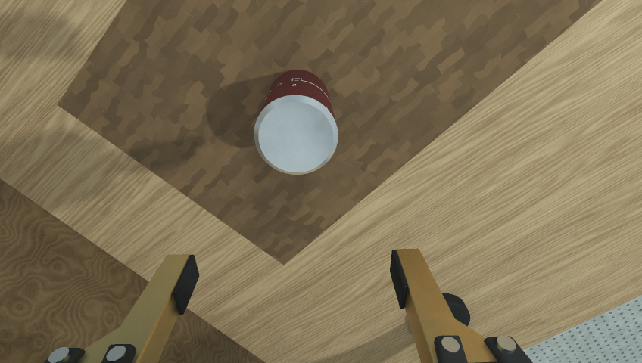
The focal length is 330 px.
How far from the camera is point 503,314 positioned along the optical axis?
0.542m

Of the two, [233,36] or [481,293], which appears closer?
[233,36]

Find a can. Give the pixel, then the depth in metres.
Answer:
[296,124], 0.254 metres

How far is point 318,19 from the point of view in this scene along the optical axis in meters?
0.331

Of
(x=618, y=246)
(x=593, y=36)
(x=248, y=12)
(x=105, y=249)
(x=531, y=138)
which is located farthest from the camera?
(x=618, y=246)

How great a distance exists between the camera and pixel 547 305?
1.759 ft

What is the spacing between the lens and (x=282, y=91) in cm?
26.6

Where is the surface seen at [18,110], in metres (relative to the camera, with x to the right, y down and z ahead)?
(-0.326, -0.077, 0.360)

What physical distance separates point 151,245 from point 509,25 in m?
0.498

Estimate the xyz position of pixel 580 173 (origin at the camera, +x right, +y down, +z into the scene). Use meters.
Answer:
(0.330, -0.010, 0.425)

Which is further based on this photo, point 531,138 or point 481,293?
point 481,293

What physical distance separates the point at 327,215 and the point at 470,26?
0.879 feet

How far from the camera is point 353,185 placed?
0.419 metres

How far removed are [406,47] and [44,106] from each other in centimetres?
39.1

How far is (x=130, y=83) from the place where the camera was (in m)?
0.352

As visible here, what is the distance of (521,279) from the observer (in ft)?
1.662

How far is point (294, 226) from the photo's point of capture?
444 millimetres
